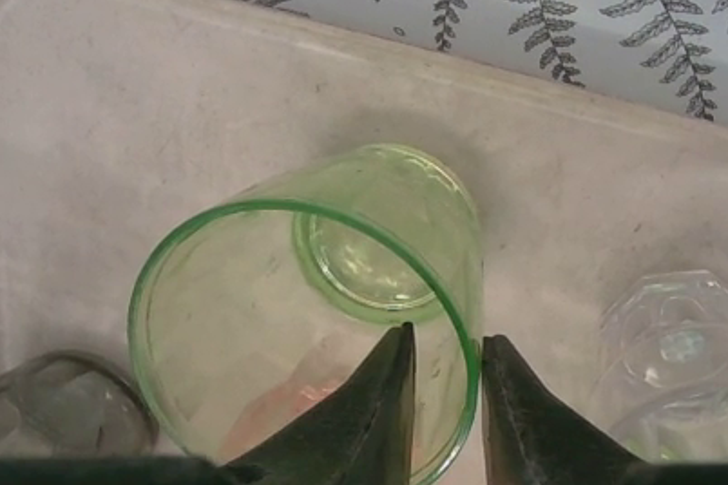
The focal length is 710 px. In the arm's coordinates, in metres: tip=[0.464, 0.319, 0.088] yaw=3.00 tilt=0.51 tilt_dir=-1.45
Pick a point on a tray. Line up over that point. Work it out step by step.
Tray: at (93, 114)
Going straight down, the gripper lands at: (484, 238)
Error right in the picture ≈ -0.119 m
Error up in the picture ≈ 0.033 m
Picture right, in the arm's axes = (cos(yaw), sin(yaw)) = (cos(3.00), sin(3.00)) = (-0.990, 0.141)
Picture up, in the arm's axes = (-sin(yaw), cos(yaw)) = (-0.141, -0.990)
Move = error right * picture right + error up * picture up = -0.119 * (-0.990, 0.141) + 0.033 * (-0.141, -0.990) = (0.113, -0.049) m
Goal = tip + move = (0.464, 0.319) + (0.113, -0.049) = (0.577, 0.270) m
Length of the move = sqrt(0.113^2 + (-0.049)^2) = 0.123 m
Lined up before the move (within 0.02 m)? 0.123 >= 0.02, so no
